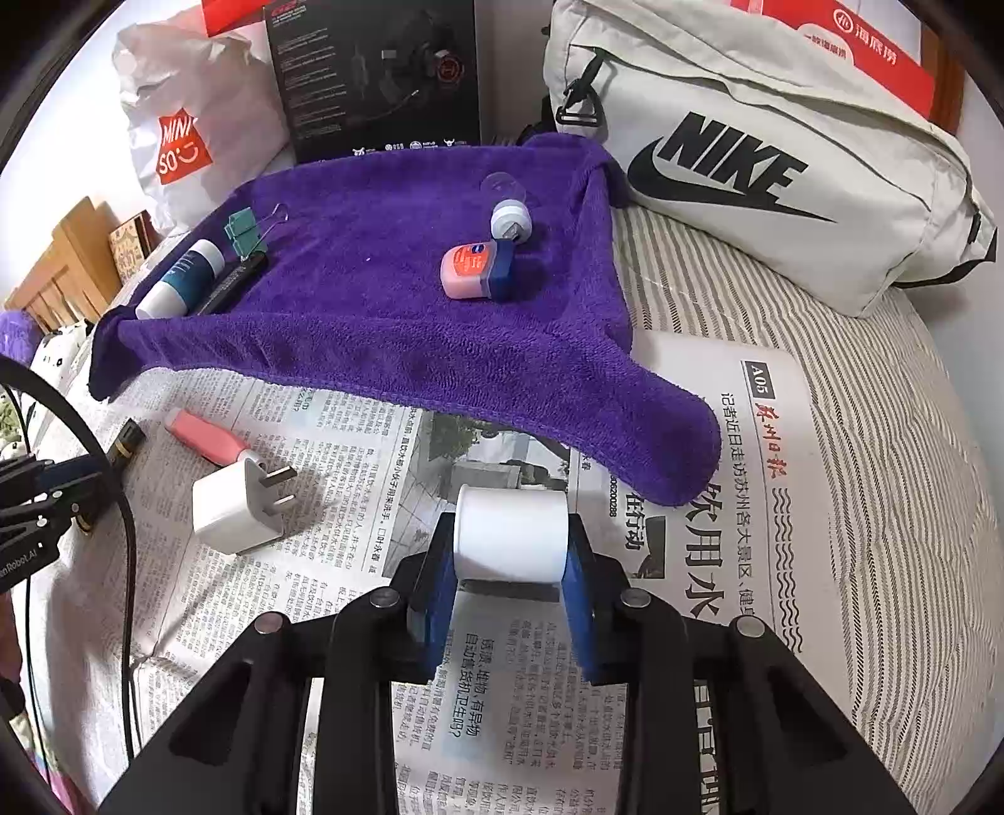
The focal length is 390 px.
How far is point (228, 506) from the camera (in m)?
0.107
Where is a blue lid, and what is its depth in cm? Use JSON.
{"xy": [500, 281], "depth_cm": 16.9}
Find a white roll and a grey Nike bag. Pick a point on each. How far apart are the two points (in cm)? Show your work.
White roll: at (510, 536), depth ≈ 10.1 cm
Grey Nike bag: at (691, 140), depth ≈ 17.4 cm
Difference across the image ≈ 24.1 cm
Depth difference = 17.4 − 10.1 = 7.3 cm
Total distance = √(difference across the image² + depth difference²) = √(24.1² + 7.3²) = 25.2 cm
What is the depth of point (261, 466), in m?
0.134
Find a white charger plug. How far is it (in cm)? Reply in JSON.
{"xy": [238, 508], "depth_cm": 10.7}
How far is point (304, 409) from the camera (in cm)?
15.8
